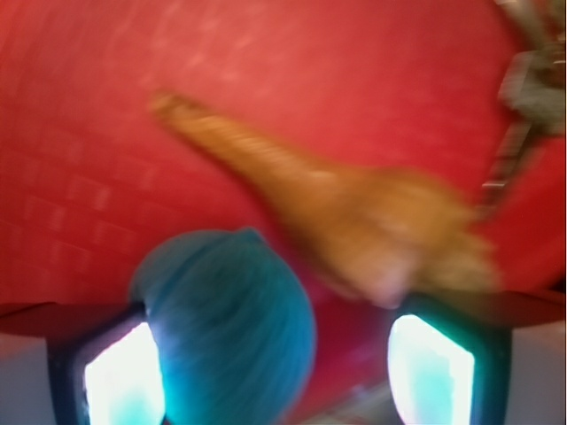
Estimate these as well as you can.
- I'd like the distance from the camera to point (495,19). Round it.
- 8 cm.
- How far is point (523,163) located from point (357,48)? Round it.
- 6 cm.
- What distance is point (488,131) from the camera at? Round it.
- 9 cm.
